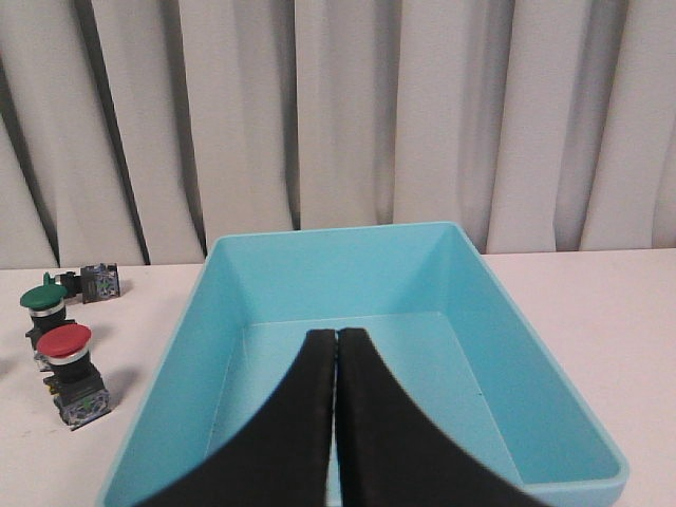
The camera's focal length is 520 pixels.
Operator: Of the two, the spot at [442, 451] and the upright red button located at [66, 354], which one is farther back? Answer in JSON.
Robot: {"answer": "upright red button located at [66, 354]"}
